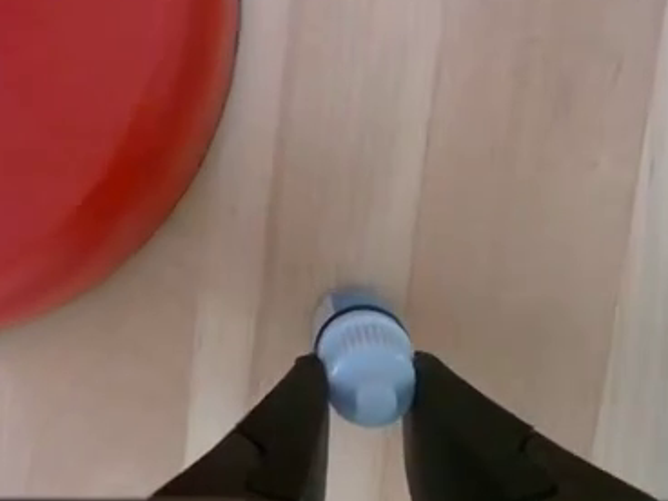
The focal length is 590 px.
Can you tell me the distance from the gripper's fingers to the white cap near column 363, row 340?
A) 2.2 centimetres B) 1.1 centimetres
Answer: B
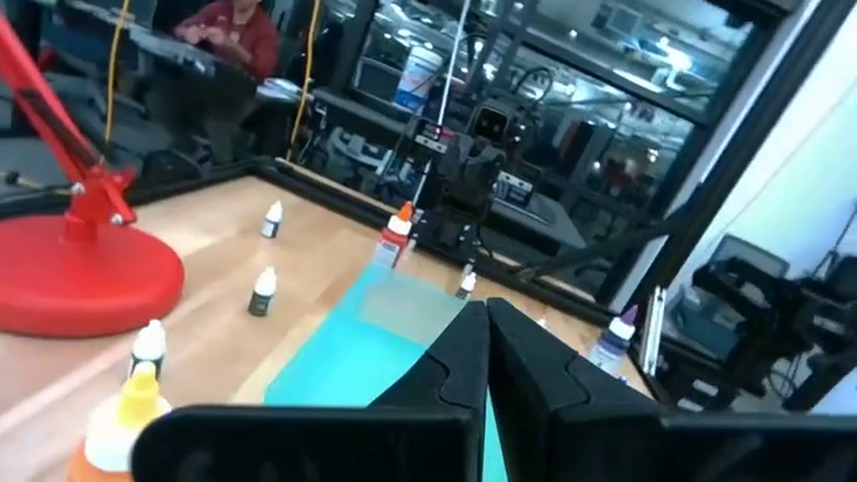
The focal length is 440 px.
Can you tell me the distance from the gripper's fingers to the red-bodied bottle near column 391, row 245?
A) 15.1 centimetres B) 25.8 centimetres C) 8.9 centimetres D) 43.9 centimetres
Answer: D
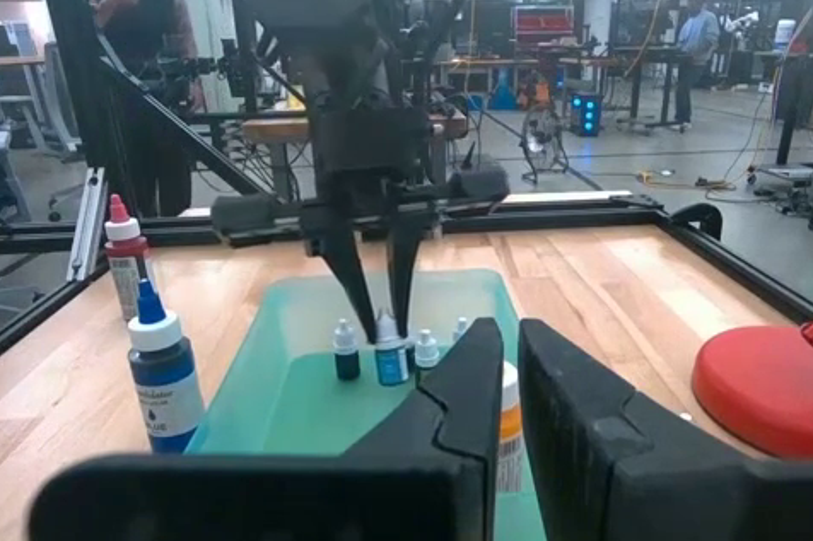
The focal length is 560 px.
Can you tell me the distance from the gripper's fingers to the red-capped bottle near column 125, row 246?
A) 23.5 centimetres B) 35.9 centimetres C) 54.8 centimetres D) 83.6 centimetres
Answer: B
